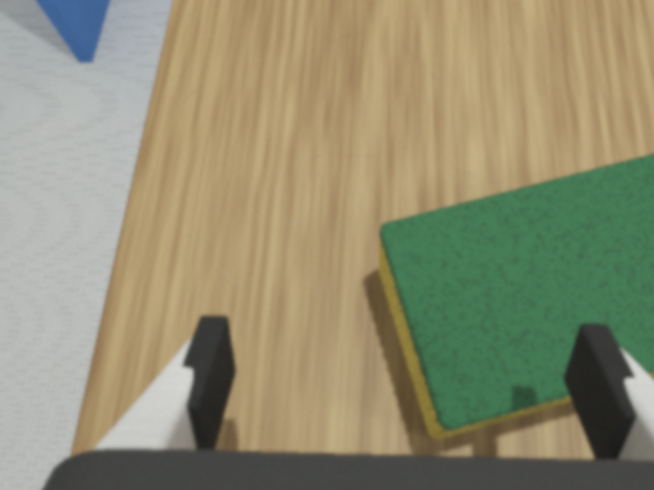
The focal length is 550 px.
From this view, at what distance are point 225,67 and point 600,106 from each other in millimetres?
180

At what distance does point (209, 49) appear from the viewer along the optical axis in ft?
0.932

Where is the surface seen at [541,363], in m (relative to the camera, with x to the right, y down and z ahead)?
(0.067, 0.037, 0.168)

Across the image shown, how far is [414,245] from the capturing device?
0.616 ft

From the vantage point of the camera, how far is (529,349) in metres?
0.170

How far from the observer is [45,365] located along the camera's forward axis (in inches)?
39.56

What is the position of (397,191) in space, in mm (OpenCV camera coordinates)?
(32, -24, 243)

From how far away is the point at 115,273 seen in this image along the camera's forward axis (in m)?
0.238

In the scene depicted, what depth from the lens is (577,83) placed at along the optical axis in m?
0.258

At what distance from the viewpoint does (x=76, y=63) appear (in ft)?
4.217

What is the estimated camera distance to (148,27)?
131.3cm
